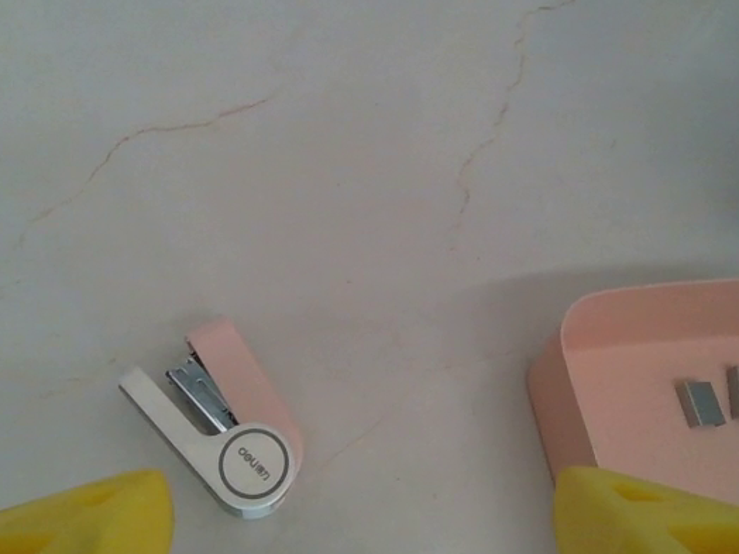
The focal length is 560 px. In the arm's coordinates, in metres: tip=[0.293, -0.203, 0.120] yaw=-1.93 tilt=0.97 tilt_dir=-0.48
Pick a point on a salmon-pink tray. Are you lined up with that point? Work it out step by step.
Salmon-pink tray: at (553, 396)
Going straight down, the gripper lands at: (309, 545)
Gap right in the picture ≈ 0.082 m
Gap up in the picture ≈ 0.047 m
Picture right, in the arm's axes = (cos(yaw), sin(yaw)) = (cos(-1.93), sin(-1.93)) = (-0.352, -0.936)
Picture up, in the arm's axes = (-sin(yaw), cos(yaw)) = (0.936, -0.352)
Move = gap right * picture right + gap up * picture up = 0.082 * (-0.352, -0.936) + 0.047 * (0.936, -0.352) = (0.015, -0.093) m
Target = tip + move = (0.293, -0.203) + (0.015, -0.093) = (0.308, -0.296) m
Length of the move = sqrt(0.015^2 + (-0.093)^2) = 0.094 m
Lined up (within 0.02 m)? 0.094 >= 0.02, so no
